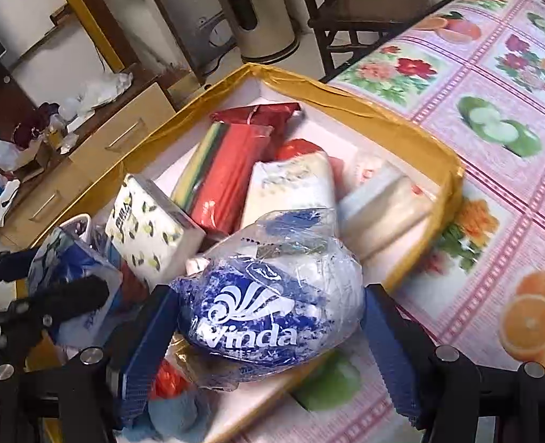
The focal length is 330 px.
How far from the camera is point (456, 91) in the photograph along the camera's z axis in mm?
253

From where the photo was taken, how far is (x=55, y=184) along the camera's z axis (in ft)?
4.40

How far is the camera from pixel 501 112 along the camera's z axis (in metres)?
0.23

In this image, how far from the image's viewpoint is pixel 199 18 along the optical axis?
1699 mm

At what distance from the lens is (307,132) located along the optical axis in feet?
0.89

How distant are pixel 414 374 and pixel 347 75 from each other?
302 mm

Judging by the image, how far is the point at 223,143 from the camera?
25.6cm

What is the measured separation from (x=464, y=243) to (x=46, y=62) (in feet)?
6.50

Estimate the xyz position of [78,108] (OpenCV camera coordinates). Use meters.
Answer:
(-1.067, -0.607, 1.492)

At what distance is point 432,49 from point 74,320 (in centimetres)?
39.8

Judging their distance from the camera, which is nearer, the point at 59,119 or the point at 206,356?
the point at 206,356

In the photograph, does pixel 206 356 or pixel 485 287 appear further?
pixel 485 287

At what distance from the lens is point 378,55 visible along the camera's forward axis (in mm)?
311

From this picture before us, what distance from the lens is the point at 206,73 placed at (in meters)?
1.95

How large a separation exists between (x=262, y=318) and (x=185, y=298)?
2.9cm

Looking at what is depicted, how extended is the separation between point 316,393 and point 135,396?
12.6 centimetres

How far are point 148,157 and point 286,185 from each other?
16.3cm

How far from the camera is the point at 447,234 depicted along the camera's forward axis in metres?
0.20

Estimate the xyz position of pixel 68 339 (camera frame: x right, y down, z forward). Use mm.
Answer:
(-116, 70, 154)

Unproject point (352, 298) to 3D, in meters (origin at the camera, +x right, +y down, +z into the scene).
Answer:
(0.029, 0.028, 0.114)

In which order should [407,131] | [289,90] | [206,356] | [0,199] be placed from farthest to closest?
[0,199] → [289,90] → [407,131] → [206,356]

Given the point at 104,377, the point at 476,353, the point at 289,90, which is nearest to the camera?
the point at 104,377

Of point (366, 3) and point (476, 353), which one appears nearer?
point (476, 353)
